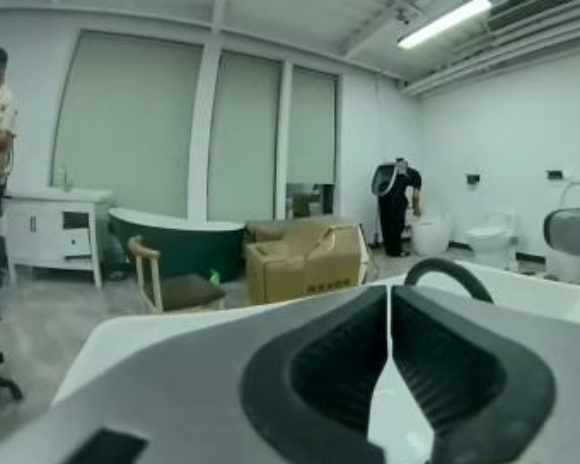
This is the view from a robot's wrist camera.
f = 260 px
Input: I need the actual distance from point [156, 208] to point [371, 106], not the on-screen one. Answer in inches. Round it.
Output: roughly 125 in
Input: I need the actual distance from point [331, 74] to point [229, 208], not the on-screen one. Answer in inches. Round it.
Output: roughly 92 in
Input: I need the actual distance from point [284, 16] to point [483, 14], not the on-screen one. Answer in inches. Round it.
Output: roughly 93 in
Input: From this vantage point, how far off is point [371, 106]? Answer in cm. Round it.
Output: It's about 342 cm away.
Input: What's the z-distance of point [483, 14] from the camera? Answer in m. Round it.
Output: 1.52 m.
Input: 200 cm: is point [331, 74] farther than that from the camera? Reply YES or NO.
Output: YES.
